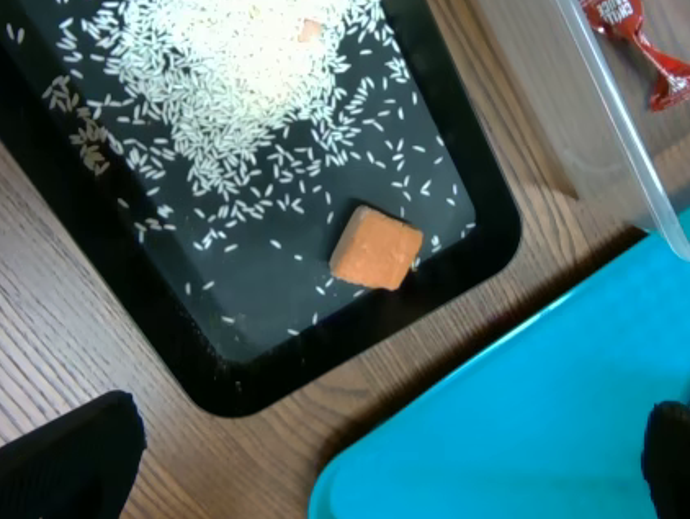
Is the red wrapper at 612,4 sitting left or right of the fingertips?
right

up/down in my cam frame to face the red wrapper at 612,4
up

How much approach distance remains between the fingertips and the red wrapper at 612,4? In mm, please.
232 millimetres

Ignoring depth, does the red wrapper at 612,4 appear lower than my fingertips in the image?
no

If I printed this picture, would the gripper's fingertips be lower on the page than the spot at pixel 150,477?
no

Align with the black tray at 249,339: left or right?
left

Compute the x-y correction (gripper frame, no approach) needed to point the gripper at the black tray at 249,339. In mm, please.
left by 80 millimetres; down by 110 millimetres

